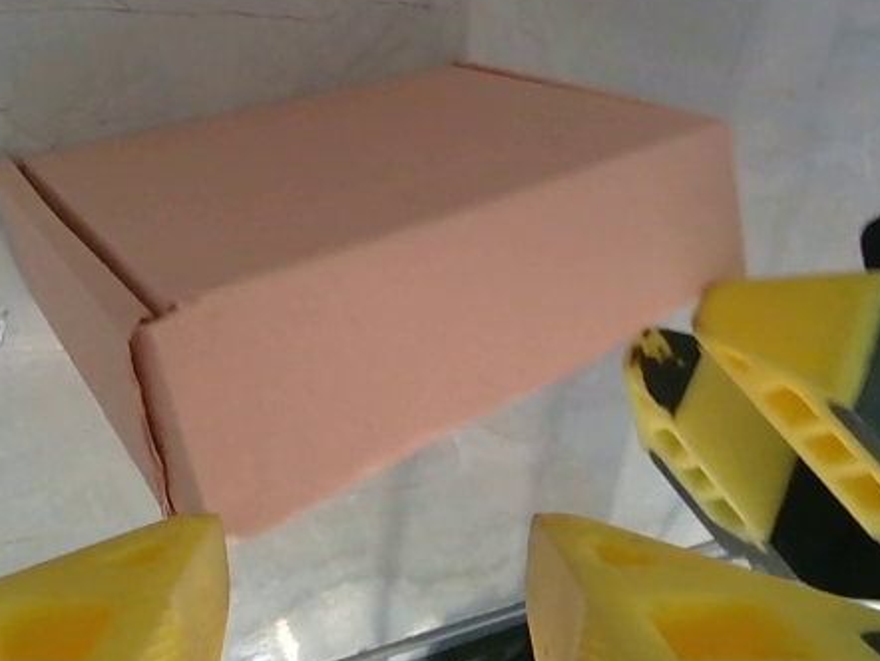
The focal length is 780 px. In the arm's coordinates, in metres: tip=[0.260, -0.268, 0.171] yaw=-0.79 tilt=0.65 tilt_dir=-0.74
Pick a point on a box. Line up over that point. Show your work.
Box: pixel (299, 287)
Going straight down, the gripper lands at: (226, 409)
Error right in the image ≈ 0.017 m
Error up in the image ≈ 0.014 m
Image right, in the arm's axes = (cos(yaw), sin(yaw)) = (cos(-0.79), sin(-0.79)) = (0.704, -0.710)
Image up, in the arm's axes = (-sin(yaw), cos(yaw)) = (0.710, 0.704)
Move = error right × image right + error up × image up = 0.017 × (0.704, -0.710) + 0.014 × (0.710, 0.704) = (0.022, -0.002) m
Target = tip + move = (0.260, -0.268) + (0.022, -0.002) = (0.282, -0.270) m
Length of the move = √(0.022² + (-0.002)²) = 0.022 m
Already lined up (within 0.02 m)? 0.022 ≥ 0.02, so no
